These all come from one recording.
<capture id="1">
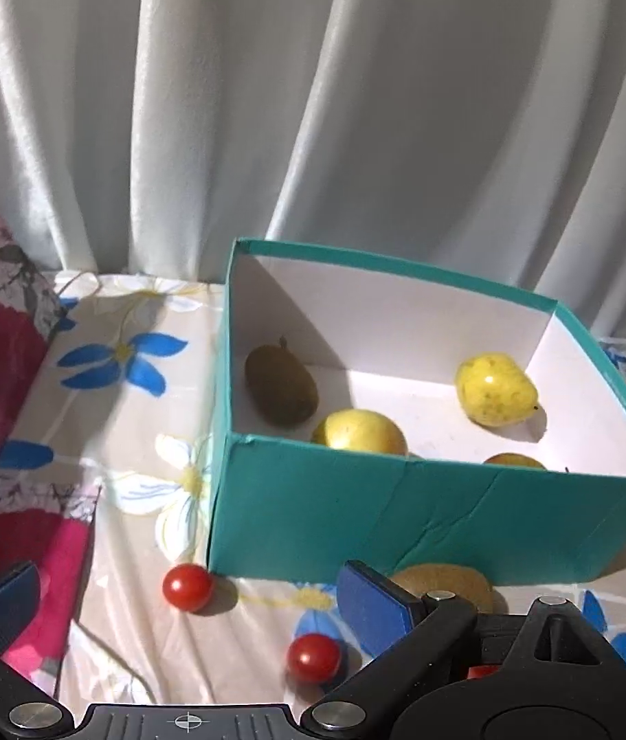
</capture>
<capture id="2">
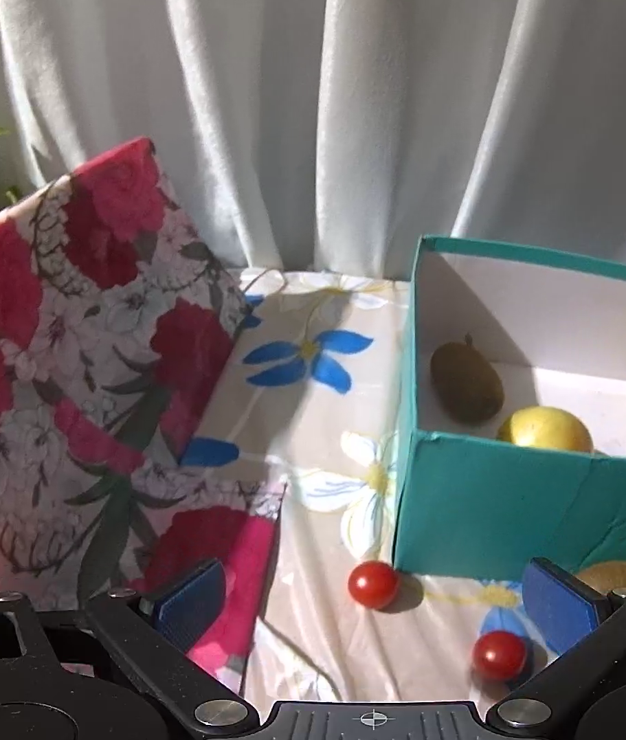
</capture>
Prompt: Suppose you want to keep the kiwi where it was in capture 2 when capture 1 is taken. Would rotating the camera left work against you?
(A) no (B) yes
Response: A

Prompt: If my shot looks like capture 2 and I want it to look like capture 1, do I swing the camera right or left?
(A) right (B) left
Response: A

